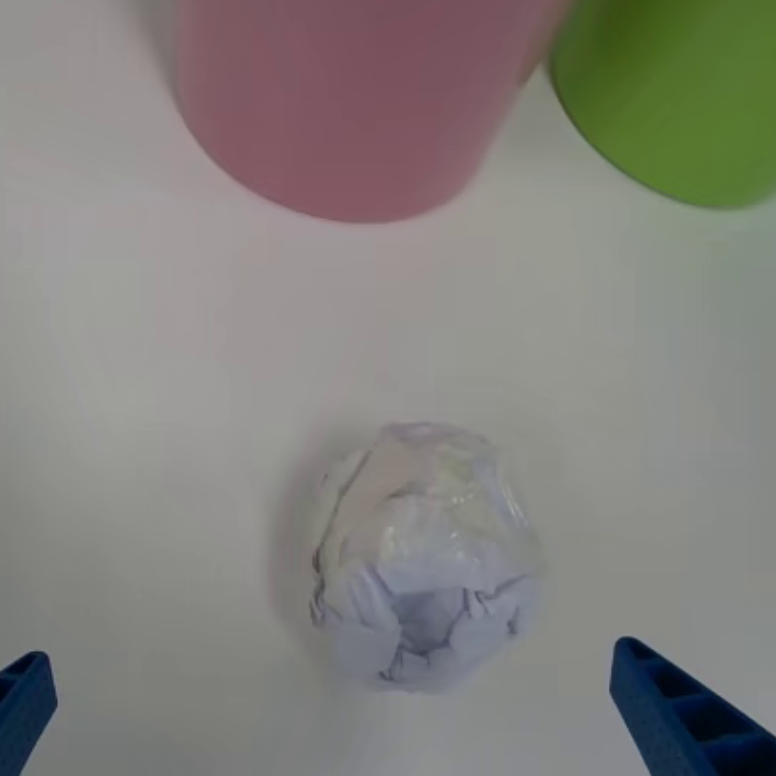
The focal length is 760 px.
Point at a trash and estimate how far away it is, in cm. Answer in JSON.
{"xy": [426, 560], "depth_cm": 20.0}
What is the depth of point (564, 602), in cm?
27.3
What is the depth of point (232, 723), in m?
0.233
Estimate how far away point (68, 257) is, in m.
0.292
